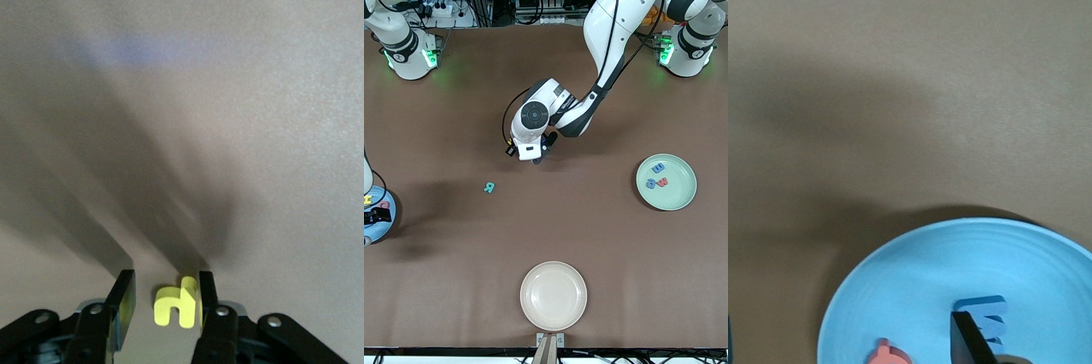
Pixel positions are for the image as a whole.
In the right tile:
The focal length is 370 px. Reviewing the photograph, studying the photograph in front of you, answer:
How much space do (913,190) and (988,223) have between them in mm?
49

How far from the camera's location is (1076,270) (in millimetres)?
234

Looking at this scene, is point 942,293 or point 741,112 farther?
point 942,293

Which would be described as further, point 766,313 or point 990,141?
point 766,313

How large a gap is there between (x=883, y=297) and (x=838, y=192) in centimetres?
7.4

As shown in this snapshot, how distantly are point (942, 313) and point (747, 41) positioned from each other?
0.21 metres

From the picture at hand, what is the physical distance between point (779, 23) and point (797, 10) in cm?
1.3

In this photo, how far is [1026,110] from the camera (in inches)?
8.92

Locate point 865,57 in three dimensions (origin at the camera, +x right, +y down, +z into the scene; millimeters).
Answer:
(-27, -74, 218)

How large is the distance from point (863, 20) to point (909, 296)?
0.567 feet

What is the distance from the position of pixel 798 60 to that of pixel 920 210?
118 millimetres

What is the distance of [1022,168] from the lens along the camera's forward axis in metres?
0.23

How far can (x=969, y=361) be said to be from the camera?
0.405ft

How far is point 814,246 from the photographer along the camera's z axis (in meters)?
0.24

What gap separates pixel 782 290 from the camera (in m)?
0.25

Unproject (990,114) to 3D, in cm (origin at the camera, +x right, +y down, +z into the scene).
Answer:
(4.7, -4.0, 22.7)

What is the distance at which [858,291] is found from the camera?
0.768 ft

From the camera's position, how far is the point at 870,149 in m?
0.23

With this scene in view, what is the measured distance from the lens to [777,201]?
23.5 centimetres

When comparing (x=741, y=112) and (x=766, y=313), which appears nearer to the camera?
(x=741, y=112)

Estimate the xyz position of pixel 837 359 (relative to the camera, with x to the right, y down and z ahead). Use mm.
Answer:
(-48, 118, 242)
